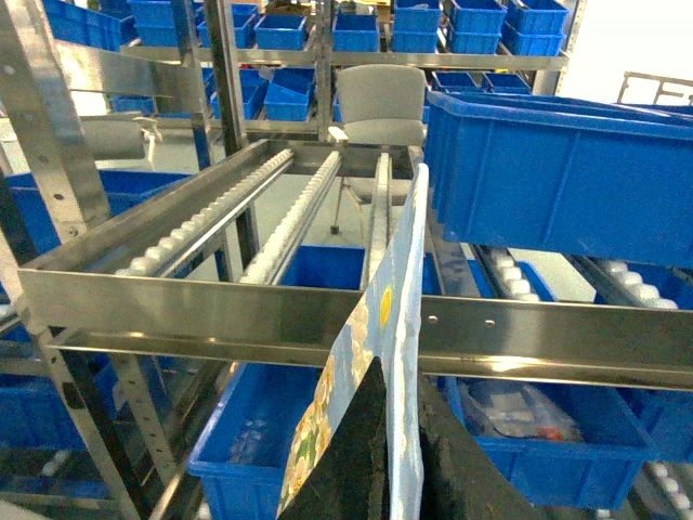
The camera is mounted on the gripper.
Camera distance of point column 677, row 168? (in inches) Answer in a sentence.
The range from the camera to point column 677, row 168 is 20 in.
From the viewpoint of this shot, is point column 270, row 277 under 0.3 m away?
No
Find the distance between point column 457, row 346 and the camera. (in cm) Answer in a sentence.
The z-distance from the camera to point column 457, row 346 is 47 cm.
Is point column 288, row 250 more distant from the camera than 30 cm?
Yes
